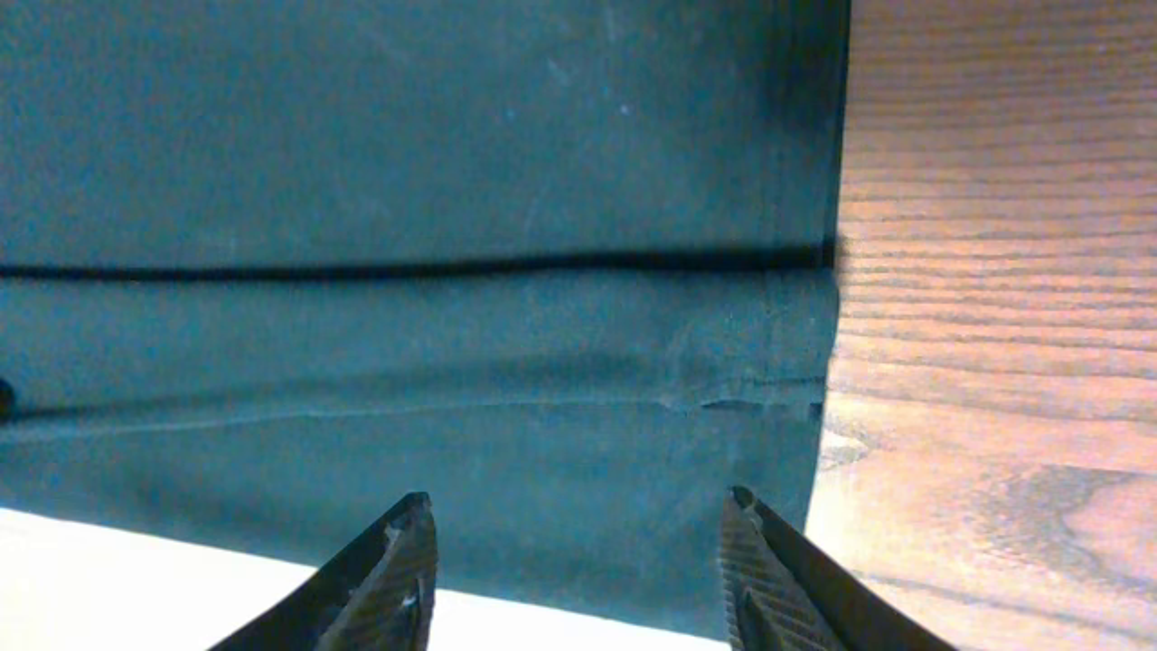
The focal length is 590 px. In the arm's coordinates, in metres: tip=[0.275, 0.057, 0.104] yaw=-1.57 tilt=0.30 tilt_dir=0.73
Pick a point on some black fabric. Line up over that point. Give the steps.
Black fabric: pixel (420, 235)
Where the gripper would land: (640, 357)
Error right in the picture ≈ -0.081 m
Error up in the picture ≈ 0.040 m
Picture right, in the arm's axes = (cos(yaw), sin(yaw)) = (cos(-1.57), sin(-1.57)) = (0.001, -1.000)
Picture up, in the arm's axes = (-sin(yaw), cos(yaw)) = (1.000, 0.001)
Move = error right * picture right + error up * picture up = -0.081 * (0.001, -1.000) + 0.040 * (1.000, 0.001) = (0.040, 0.081) m
Target = tip + move = (0.275, 0.057) + (0.040, 0.081) = (0.315, 0.138) m
Length of the move = sqrt(0.040^2 + 0.081^2) = 0.090 m
Lined up to begin with (within 0.02 m)? 0.090 >= 0.02, so no
